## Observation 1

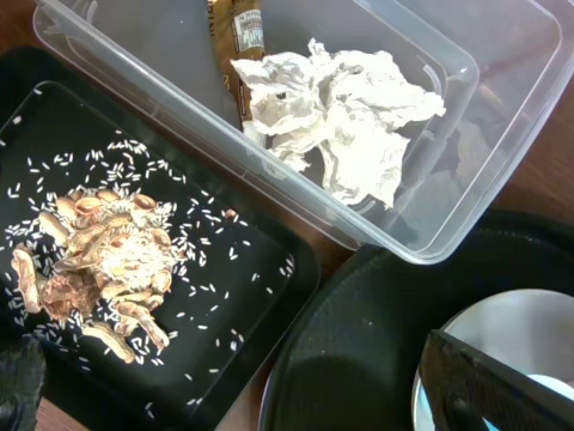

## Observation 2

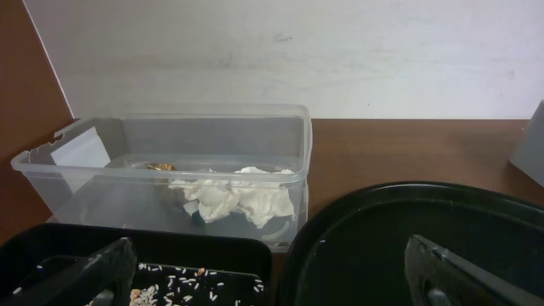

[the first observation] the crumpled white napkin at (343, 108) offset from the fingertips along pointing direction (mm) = 221
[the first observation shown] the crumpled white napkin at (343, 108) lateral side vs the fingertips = right
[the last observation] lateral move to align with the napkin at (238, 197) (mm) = left: 42
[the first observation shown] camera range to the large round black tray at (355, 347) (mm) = 308
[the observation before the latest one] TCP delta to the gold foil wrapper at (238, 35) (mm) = right: 2, up: 67, forward: 245
